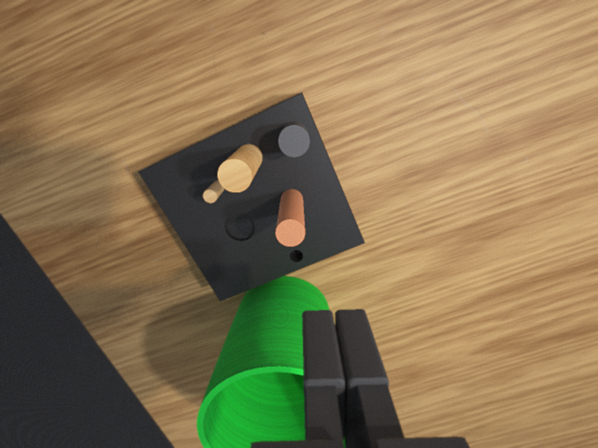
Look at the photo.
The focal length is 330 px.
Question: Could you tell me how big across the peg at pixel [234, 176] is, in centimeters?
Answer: 1.5

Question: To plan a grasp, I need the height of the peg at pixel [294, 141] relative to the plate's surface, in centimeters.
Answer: 2.5

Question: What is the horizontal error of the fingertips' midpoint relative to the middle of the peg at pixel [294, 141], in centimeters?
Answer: 5.7

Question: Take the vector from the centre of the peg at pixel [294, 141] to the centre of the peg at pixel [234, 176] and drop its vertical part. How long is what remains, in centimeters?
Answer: 2.8

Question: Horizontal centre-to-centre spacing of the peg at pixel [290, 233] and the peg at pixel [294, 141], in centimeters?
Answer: 3.7

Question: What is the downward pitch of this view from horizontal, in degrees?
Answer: 69

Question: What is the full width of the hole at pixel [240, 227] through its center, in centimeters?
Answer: 1.8

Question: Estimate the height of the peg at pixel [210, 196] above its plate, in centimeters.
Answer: 2.1

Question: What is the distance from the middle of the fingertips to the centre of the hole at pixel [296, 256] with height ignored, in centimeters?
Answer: 2.2

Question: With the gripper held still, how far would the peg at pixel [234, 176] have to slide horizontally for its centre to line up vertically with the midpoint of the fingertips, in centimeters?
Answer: 5.9

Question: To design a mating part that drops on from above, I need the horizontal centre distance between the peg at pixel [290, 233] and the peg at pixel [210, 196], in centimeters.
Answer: 4.3

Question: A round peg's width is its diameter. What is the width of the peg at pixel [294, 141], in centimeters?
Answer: 1.5

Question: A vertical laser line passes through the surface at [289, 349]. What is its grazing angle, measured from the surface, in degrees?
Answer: 2

